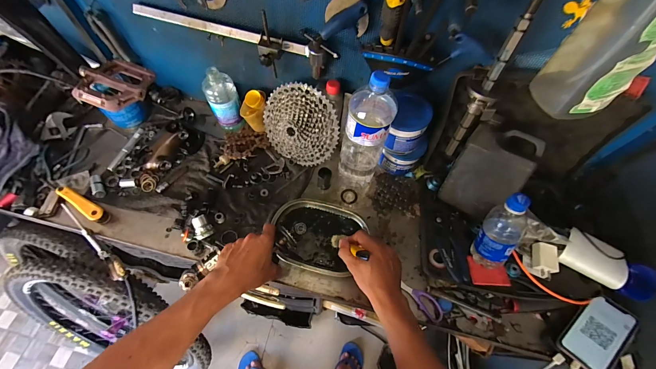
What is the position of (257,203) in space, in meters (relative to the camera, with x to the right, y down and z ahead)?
(-0.167, 0.044, 0.668)

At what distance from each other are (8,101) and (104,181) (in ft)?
1.02

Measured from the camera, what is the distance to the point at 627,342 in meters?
0.53

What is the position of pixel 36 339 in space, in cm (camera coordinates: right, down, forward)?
(-126.6, 67.3, 122.9)

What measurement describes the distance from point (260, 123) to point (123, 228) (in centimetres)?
38.8

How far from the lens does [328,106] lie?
62.3 centimetres

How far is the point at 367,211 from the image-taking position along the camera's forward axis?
0.68m

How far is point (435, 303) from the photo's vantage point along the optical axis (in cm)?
57.2

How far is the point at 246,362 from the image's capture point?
1208 mm

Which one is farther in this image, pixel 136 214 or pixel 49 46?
pixel 136 214

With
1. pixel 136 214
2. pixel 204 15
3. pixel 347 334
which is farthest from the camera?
pixel 347 334

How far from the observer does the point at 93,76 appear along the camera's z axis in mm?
472

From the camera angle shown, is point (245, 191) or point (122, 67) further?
point (245, 191)

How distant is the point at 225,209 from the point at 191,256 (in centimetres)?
12.0

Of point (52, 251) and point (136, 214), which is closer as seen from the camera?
point (136, 214)

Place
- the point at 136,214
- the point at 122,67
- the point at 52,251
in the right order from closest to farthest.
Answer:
the point at 122,67 → the point at 136,214 → the point at 52,251

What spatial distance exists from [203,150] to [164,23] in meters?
0.29

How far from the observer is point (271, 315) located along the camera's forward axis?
3.748 feet

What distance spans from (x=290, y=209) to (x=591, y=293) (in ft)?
2.07

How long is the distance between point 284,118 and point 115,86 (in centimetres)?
31.2

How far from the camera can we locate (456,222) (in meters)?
0.63

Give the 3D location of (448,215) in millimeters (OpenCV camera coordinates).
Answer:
(271, 69, 633)

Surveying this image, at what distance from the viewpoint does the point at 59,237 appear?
82.5 centimetres
